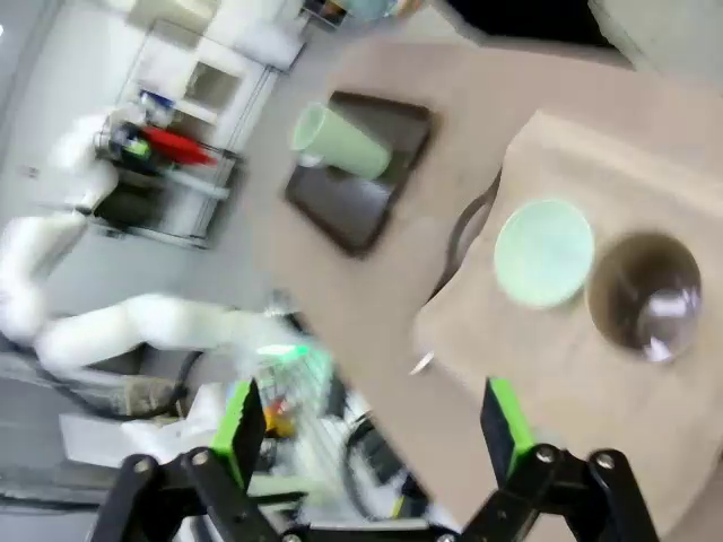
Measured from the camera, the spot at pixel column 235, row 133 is 399.8cm away.
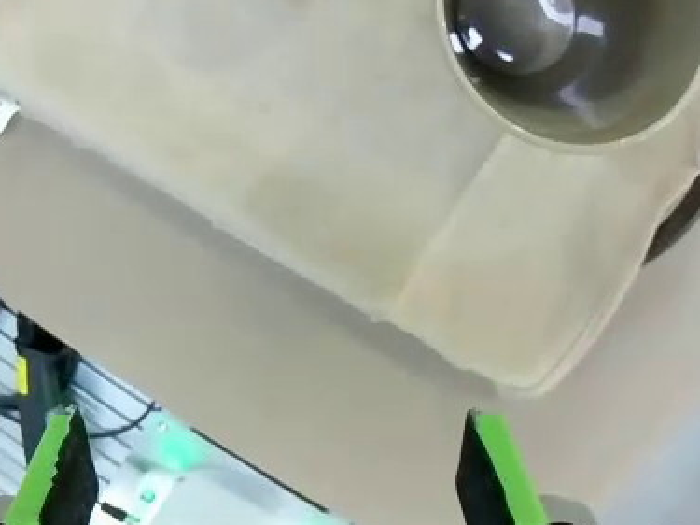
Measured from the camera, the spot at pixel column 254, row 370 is 42.3cm away.
